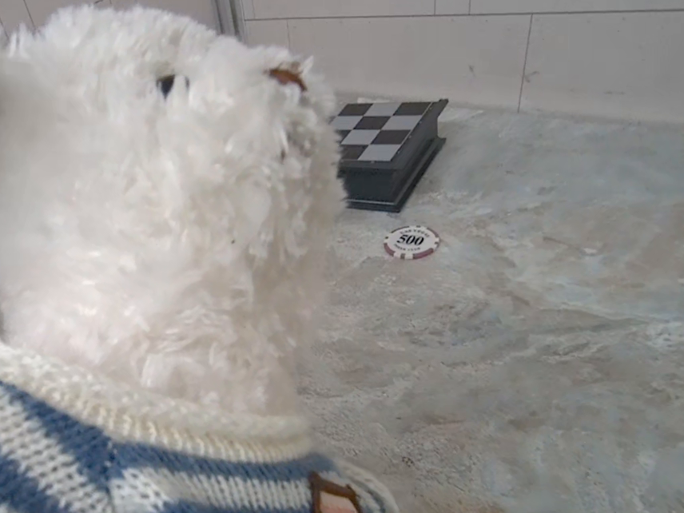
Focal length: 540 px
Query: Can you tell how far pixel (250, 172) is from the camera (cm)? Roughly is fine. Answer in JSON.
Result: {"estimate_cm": 12}
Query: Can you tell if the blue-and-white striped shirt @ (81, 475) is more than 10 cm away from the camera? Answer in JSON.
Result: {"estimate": false}
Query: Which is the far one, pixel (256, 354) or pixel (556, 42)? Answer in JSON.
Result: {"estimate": "pixel (556, 42)"}
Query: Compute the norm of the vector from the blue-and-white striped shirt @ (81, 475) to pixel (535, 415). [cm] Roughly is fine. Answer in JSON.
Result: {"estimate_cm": 31}
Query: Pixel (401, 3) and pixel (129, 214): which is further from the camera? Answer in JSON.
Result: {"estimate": "pixel (401, 3)"}
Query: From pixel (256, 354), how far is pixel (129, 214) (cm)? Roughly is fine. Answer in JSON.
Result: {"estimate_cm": 4}
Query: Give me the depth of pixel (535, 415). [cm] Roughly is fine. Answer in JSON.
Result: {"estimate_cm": 34}
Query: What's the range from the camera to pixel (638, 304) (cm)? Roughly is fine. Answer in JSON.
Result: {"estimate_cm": 41}
